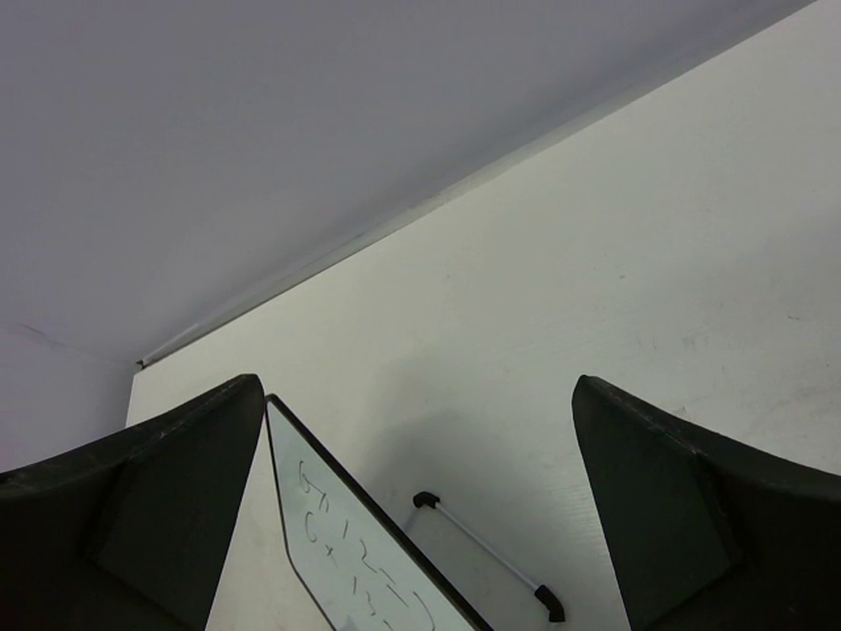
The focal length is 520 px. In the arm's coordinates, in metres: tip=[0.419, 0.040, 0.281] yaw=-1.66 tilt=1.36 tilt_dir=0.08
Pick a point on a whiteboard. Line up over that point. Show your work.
Whiteboard: at (360, 568)
Going straight down, the gripper lands at: (669, 478)
Error right in the image ≈ -0.182 m
Error up in the image ≈ -0.055 m
Image right, in the arm's axes = (cos(yaw), sin(yaw)) = (cos(-1.66), sin(-1.66)) = (-0.089, -0.996)
Image up, in the arm's axes = (-sin(yaw), cos(yaw)) = (0.996, -0.089)
Move = error right × image right + error up × image up = -0.182 × (-0.089, -0.996) + (-0.055) × (0.996, -0.089) = (-0.039, 0.186) m
New position = tip + move = (0.419, 0.040) + (-0.039, 0.186) = (0.380, 0.226) m
Distance to move = √((-0.039)² + 0.186²) = 0.190 m
Lined up to begin with (within 0.02 m)? 0.190 ≥ 0.02, so no
